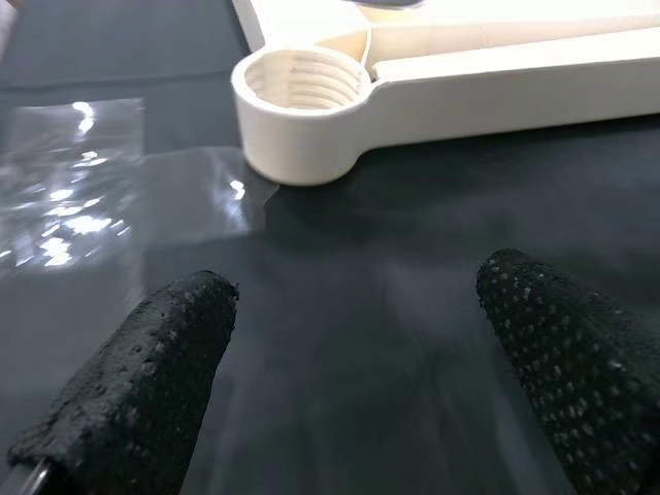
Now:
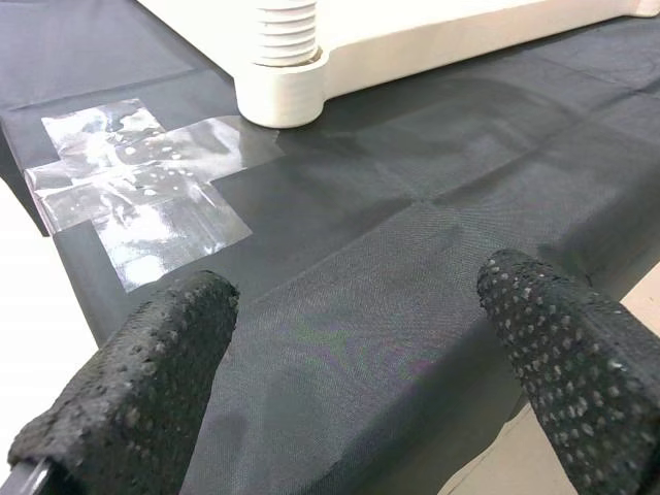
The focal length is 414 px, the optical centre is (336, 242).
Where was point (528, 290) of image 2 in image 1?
on the gripper
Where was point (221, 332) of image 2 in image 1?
on the gripper
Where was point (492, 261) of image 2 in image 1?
on the gripper
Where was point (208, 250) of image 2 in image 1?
hidden
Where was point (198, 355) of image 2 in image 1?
on the gripper
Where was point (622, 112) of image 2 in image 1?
out of view
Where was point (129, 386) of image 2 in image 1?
on the gripper
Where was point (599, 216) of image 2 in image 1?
out of view
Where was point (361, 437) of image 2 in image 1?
out of view
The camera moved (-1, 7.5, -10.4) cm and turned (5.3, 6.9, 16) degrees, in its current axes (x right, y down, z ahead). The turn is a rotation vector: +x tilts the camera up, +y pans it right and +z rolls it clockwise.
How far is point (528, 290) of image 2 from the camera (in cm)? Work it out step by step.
Same point in image 1: it moves with the camera, so can't triangulate
Depth ~ 8.4 cm
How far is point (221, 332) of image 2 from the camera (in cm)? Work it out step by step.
Same point in image 1: it moves with the camera, so can't triangulate
Depth ~ 9.1 cm
